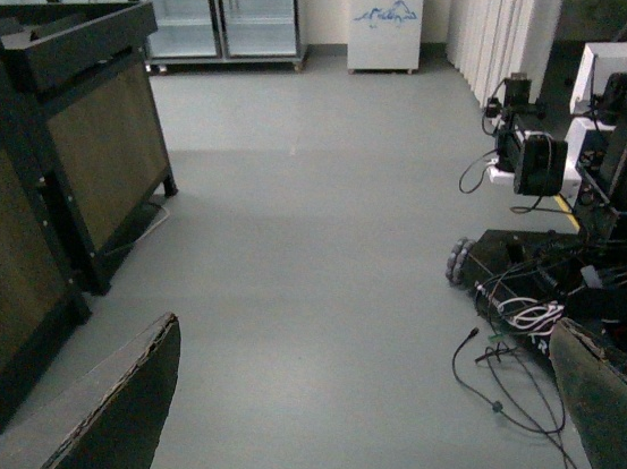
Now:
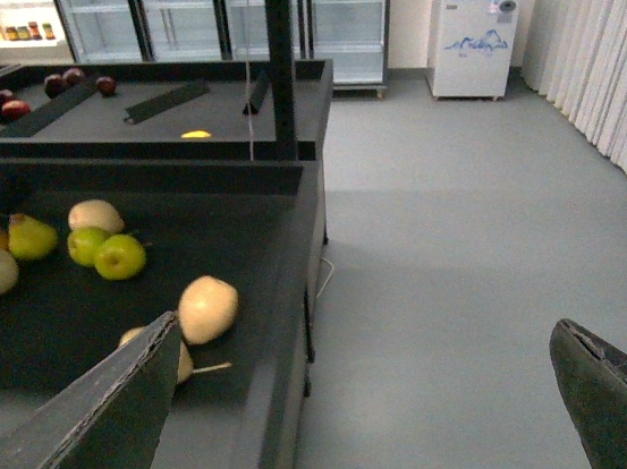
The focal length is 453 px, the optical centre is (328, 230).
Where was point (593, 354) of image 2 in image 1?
on the gripper
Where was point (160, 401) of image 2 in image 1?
on the gripper
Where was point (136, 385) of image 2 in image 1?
on the gripper
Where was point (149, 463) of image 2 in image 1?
on the gripper
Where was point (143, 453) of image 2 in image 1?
on the gripper
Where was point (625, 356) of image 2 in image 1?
on the gripper
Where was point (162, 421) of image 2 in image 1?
on the gripper
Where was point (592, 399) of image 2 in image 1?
on the gripper
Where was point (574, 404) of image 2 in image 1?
on the gripper
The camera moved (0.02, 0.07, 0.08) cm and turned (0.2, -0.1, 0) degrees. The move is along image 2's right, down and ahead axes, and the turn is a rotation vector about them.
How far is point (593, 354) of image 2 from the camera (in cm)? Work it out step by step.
Same point in image 1: it moves with the camera, so can't triangulate
Depth ≈ 8.5 cm
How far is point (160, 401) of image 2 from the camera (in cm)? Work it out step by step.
Same point in image 1: it moves with the camera, so can't triangulate
Depth ≈ 8.8 cm
